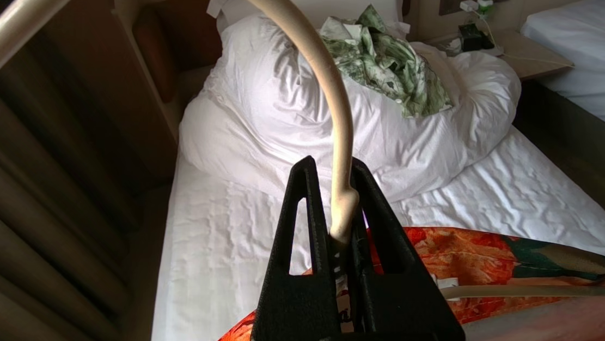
> between the spot at pixel (520, 60) and the bunched duvet at (286, 108) which is further from camera
[A] the bunched duvet at (286, 108) [B] the spot at pixel (520, 60)
B
> How far is the green-and-white leaf garment at (389, 65) from me, looking through this camera?
[A] 918 mm [B] 608 mm [C] 1386 mm
A
> What's the depth to the spot at pixel (258, 258)?
[A] 654 mm [B] 454 mm [C] 1358 mm [D] 943 mm
D
> Of the two, the spot at pixel (241, 64) and the spot at pixel (82, 130), which one is farther back?
[A] the spot at pixel (241, 64) [B] the spot at pixel (82, 130)
B
> Give me the range from the camera to the spot at pixel (273, 33).
[A] 948 mm [B] 2560 mm [C] 576 mm [D] 1558 mm
A
